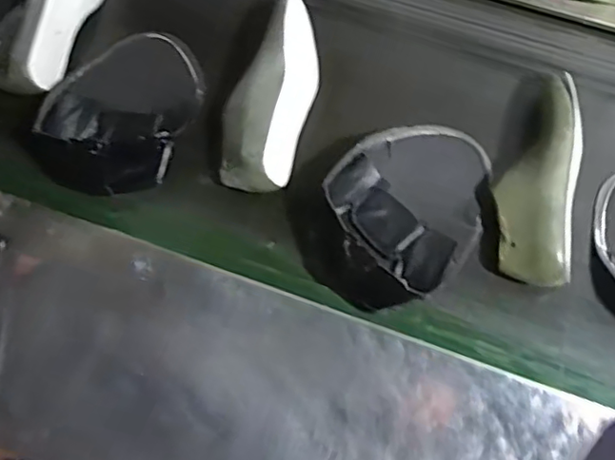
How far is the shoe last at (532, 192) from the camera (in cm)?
66.0
